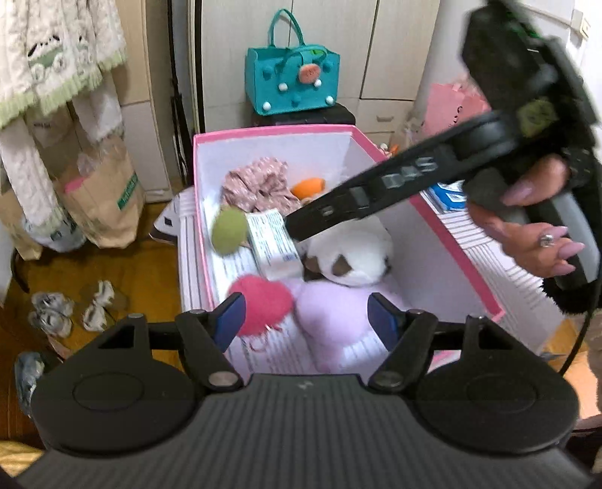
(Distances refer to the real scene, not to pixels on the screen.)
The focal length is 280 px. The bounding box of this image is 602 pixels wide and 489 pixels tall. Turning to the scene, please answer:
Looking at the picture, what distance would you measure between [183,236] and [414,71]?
129.0cm

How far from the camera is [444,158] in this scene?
0.307 ft

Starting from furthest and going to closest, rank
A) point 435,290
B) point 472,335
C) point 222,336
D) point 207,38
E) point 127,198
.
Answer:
1. point 127,198
2. point 207,38
3. point 435,290
4. point 222,336
5. point 472,335

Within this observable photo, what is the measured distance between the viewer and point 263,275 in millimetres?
289

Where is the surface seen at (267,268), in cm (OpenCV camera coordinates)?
(-3.7, 3.7, 28.4)

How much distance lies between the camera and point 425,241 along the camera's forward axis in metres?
0.258

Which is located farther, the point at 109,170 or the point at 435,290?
the point at 109,170

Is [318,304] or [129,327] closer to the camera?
[129,327]

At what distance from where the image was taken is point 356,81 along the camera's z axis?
1069mm

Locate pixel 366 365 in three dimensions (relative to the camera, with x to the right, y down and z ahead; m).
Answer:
(0.059, 0.126, 0.240)

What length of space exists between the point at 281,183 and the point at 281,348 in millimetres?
192

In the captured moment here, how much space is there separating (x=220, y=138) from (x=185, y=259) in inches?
5.74

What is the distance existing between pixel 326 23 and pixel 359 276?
3.288ft

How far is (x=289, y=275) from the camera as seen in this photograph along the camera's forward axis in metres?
0.284

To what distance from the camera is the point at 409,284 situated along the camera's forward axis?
0.291 metres

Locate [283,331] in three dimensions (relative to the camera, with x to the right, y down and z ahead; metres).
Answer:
(-0.019, 0.095, 0.259)

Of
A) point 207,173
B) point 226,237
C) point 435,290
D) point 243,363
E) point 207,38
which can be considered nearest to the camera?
point 243,363

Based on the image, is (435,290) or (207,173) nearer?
(435,290)

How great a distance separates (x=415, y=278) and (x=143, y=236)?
1.205m

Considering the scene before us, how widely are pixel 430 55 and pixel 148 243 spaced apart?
1.580 meters

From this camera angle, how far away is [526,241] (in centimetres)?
10.9

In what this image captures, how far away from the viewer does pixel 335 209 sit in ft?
0.457

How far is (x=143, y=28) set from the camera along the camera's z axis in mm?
674
